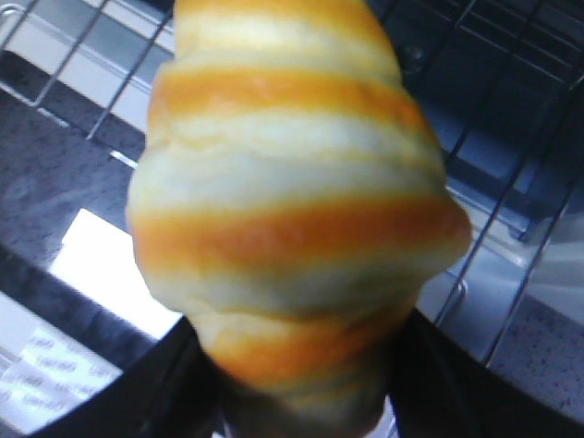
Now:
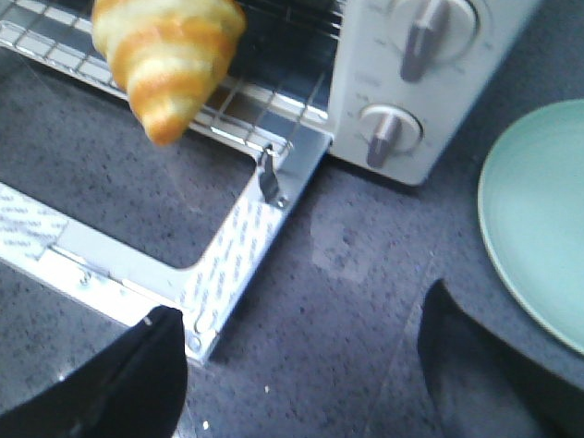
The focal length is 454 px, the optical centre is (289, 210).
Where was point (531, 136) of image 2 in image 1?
out of view
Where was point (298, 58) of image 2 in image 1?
[484, 114]
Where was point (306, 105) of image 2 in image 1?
[498, 215]
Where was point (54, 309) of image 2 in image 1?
out of view
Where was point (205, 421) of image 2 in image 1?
out of view
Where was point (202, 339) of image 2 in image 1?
out of view
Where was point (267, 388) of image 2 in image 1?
out of view
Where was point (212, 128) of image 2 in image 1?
hidden
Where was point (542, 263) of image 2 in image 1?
out of view
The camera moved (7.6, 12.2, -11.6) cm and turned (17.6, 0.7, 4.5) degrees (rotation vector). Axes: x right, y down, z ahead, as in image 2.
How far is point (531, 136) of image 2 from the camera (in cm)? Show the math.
Same point in image 1: out of view, so can't triangulate
Estimated depth ≈ 32.8 cm
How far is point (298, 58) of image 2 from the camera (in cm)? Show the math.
Same point in image 1: (484, 114)
Lens distortion: small
With the camera's turn undone = (484, 114) rotated by (-17.6, -0.7, -4.5) degrees = (471, 241)
Disparity in y = 241 - 58 = 183 px
Pixels from centre = 241 - 210 = 31 px
Depth = (focal length × move down - pixels from centre × move ahead) / disparity = (454 × 12.2 - 31 × (-11.6)) / 183 = (5538.8 - (-359.6)) / 183 = 5898.4 / 183 = 32.2 cm
